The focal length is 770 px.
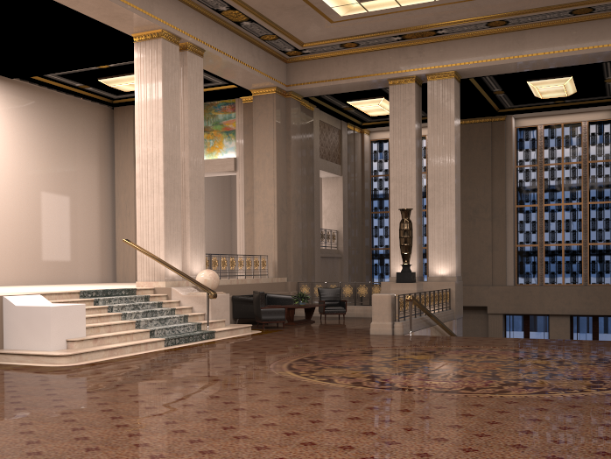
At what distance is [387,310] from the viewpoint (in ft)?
50.4

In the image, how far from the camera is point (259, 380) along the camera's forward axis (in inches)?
356

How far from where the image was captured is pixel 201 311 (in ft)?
51.2

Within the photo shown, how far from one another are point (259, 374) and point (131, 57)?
1102 cm

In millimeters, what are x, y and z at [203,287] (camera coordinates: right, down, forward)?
(-1986, 1133, 14880)

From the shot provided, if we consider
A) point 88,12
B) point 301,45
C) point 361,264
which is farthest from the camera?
point 361,264

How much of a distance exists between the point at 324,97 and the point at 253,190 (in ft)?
12.3

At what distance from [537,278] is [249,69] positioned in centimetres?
1273

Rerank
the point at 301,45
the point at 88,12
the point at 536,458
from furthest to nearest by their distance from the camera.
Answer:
1. the point at 301,45
2. the point at 88,12
3. the point at 536,458

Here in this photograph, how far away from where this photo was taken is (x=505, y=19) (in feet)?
63.1

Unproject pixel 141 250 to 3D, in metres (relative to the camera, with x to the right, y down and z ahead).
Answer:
(-3.33, 0.43, 15.46)

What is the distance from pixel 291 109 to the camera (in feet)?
72.8

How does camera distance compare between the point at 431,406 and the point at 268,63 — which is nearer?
the point at 431,406

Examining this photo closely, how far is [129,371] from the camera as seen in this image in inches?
388

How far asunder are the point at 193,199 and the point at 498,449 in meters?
12.5

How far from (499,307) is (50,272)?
1444 cm

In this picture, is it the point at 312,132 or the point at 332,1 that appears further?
the point at 312,132

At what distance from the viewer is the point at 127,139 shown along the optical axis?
76.8ft

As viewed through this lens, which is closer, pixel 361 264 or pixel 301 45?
pixel 301 45

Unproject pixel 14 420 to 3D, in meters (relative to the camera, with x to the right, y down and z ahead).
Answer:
(-2.58, 1.69, 6.58)

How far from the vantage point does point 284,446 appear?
5.65 meters

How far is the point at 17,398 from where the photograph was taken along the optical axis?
25.5 feet

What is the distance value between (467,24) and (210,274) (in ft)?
29.7
